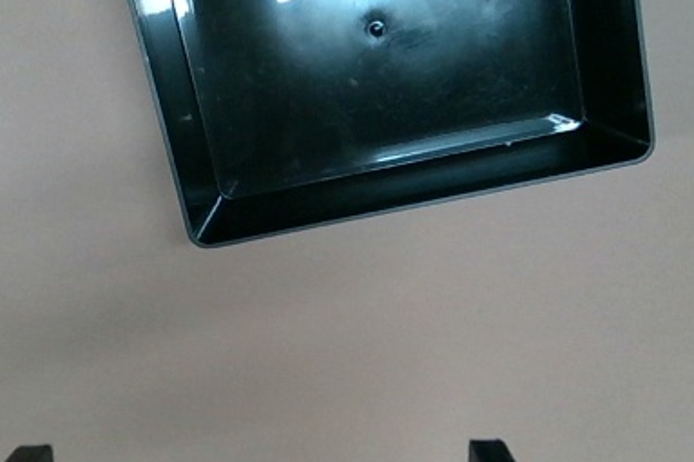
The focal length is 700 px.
Question: Tell me the sideways distance I'd have to cover to line up with the box seen at column 381, row 17. I need it in millimetres. Return JSON. Count right as positive.
Answer: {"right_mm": 71}

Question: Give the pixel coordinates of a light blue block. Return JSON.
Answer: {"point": null}

